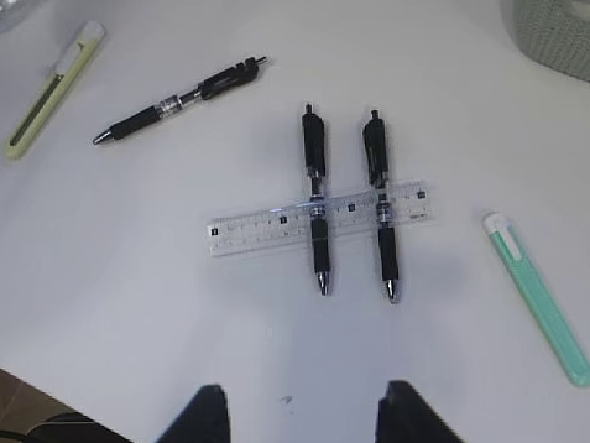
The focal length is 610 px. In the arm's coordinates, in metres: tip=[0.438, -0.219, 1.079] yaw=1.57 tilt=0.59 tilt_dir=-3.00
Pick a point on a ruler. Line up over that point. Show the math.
Ruler: pixel (285, 227)
Going straight down, the gripper lands at: (331, 380)
Offset right in the picture: about -0.031 m
Offset up in the picture: about 0.110 m
Picture right, in the arm's axes = (cos(yaw), sin(yaw)) = (cos(1.57), sin(1.57)) = (0.001, 1.000)
Picture up, in the arm's axes = (-sin(yaw), cos(yaw)) = (-1.000, 0.001)
Move = offset right * picture right + offset up * picture up = -0.031 * (0.001, 1.000) + 0.110 * (-1.000, 0.001) = (-0.110, -0.031) m
Goal = tip + move = (0.438, -0.219) + (-0.110, -0.031) = (0.328, -0.250) m
Distance to move = sqrt((-0.110)^2 + (-0.031)^2) = 0.114 m
Lined up before the move (within 0.02 m)? 0.114 >= 0.02, so no
